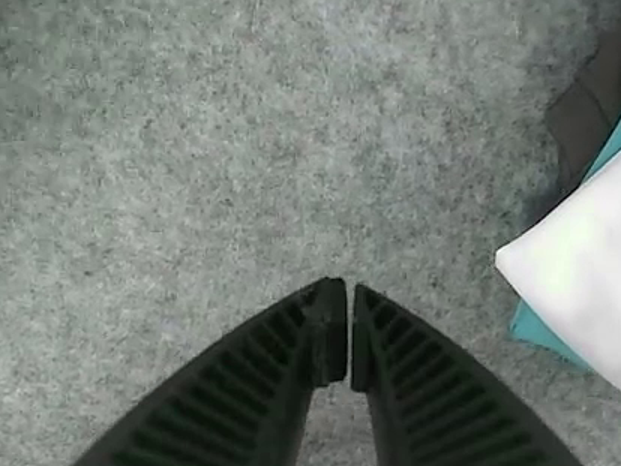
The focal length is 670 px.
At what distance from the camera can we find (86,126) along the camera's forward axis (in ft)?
0.83

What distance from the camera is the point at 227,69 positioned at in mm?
245

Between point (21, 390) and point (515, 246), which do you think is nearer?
point (515, 246)

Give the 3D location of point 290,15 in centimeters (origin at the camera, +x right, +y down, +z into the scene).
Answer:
(-0.7, -7.7, 23.8)

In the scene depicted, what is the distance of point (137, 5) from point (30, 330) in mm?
130

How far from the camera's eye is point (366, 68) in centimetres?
24.2

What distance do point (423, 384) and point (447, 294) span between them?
0.540 ft

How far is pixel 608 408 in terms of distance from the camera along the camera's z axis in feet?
0.90

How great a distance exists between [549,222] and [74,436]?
0.667 feet

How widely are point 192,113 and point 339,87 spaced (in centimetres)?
5.4

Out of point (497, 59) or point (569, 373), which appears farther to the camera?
point (569, 373)

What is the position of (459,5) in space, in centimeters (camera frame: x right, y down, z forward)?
(5.3, -8.2, 23.3)

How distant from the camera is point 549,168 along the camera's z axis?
248 millimetres

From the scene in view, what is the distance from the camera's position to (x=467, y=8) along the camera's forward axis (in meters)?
0.23

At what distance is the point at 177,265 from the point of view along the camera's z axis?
26.6 cm

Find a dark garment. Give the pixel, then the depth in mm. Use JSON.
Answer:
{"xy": [617, 78], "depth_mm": 219}

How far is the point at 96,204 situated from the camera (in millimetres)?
261

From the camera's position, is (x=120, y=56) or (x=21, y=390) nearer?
(x=120, y=56)
